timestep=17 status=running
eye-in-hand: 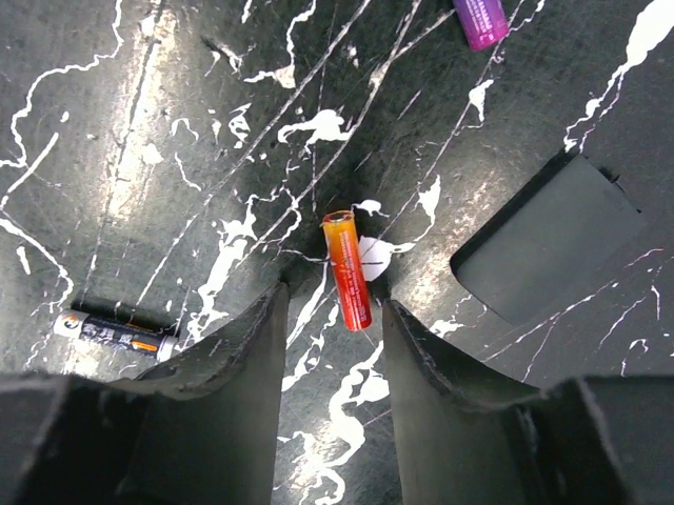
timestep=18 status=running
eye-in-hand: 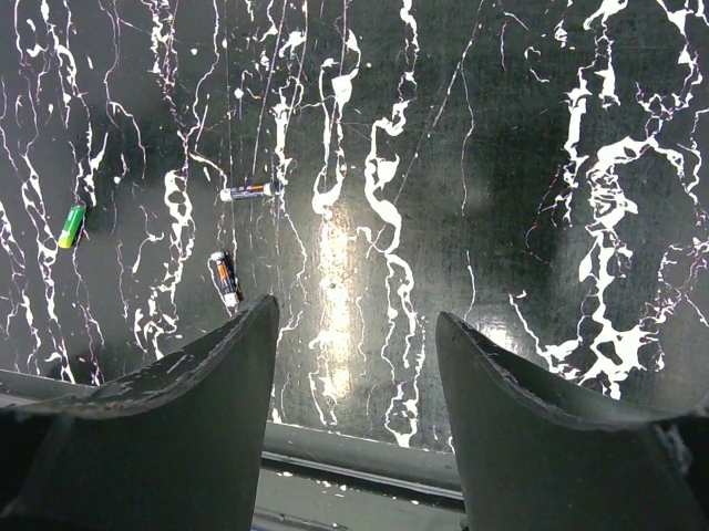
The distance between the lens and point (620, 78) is 238 millimeters.
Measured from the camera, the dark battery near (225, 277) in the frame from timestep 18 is 336 millimeters away.
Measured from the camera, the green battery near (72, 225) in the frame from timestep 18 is 376 millimeters away.
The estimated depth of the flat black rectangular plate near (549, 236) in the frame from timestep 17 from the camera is 138 millimeters.
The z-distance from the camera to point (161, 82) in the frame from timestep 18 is 332 millimeters.
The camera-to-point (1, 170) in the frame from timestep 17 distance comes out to 131 millimeters.
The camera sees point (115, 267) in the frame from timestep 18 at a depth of 379 millimeters.
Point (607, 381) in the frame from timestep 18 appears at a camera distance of 268 millimeters.
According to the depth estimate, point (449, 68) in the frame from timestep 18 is 265 millimeters from the camera.
